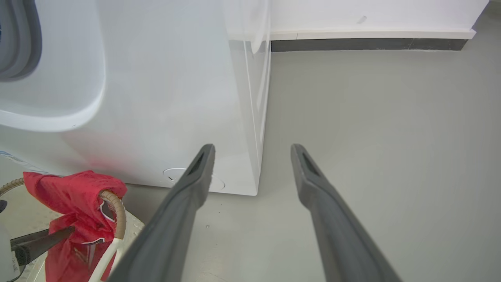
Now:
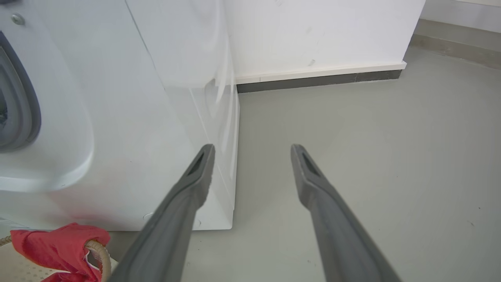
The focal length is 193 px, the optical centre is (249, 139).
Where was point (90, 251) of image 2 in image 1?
[104, 202]
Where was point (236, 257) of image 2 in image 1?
[259, 226]
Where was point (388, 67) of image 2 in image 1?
[452, 35]
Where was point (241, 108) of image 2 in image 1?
[272, 69]
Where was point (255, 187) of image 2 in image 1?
[283, 155]
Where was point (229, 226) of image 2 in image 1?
[254, 193]
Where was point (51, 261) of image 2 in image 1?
[64, 207]
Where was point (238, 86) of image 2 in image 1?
[272, 43]
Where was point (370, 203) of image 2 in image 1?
[415, 187]
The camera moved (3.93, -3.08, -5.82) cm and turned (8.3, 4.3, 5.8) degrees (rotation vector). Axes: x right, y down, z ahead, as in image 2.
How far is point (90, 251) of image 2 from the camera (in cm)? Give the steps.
In image 1: (104, 202)
Lens distortion: too large to triangulate
Estimated depth ≈ 32.1 cm
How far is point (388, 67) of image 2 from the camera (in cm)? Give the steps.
In image 1: (452, 35)
Lens distortion: too large to triangulate
Estimated depth ≈ 74.8 cm
